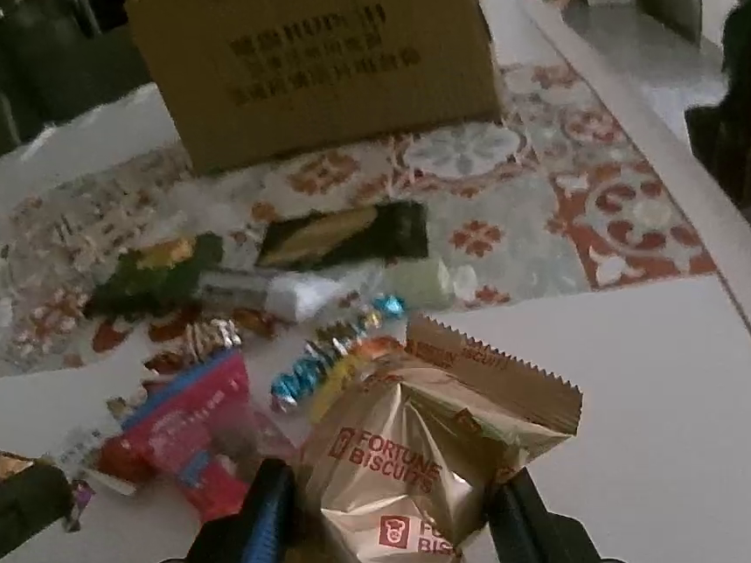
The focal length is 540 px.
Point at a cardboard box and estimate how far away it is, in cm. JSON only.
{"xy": [341, 33], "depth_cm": 30.0}
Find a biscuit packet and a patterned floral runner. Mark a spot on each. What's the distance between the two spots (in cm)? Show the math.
Biscuit packet: at (448, 416), depth ≈ 11.1 cm
Patterned floral runner: at (550, 203), depth ≈ 26.4 cm
Offset in the image plane ≈ 10.7 cm
Depth offset = 26.4 − 11.1 = 15.3 cm
Distance = √(offset in the image plane² + depth offset²) = √(10.7² + 15.3²) = 18.7 cm
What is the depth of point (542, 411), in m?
0.107
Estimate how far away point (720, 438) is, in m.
0.156
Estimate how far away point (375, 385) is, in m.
0.118
